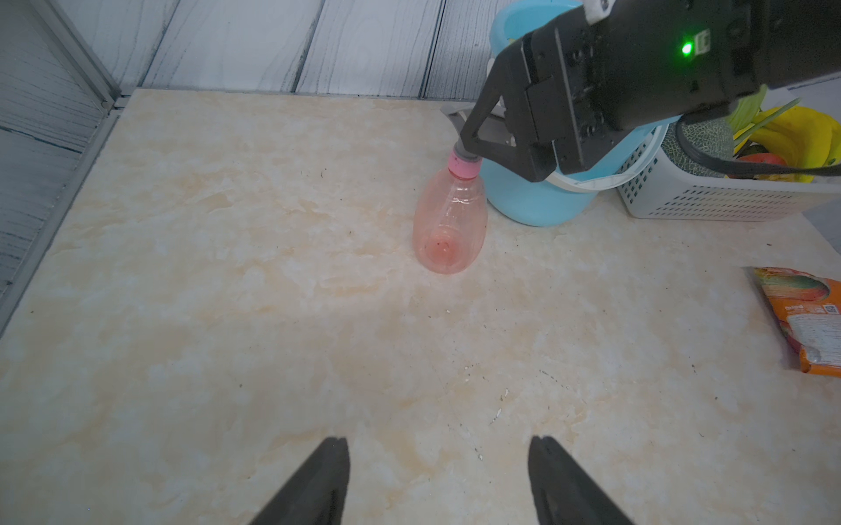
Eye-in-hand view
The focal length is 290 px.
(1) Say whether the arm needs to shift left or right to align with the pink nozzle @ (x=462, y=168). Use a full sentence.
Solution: Compared with the jaws, the pink nozzle @ (x=462, y=168) is off to the right.
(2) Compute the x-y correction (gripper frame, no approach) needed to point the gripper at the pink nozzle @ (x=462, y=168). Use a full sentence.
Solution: The alignment correction needed for the pink nozzle @ (x=462, y=168) in the gripper's frame is 0.028 metres right and 0.053 metres up.
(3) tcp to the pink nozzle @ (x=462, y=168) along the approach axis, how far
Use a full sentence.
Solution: Only counting the approach direction, the pink nozzle @ (x=462, y=168) is forward of the fingertip plane by 0.198 metres.
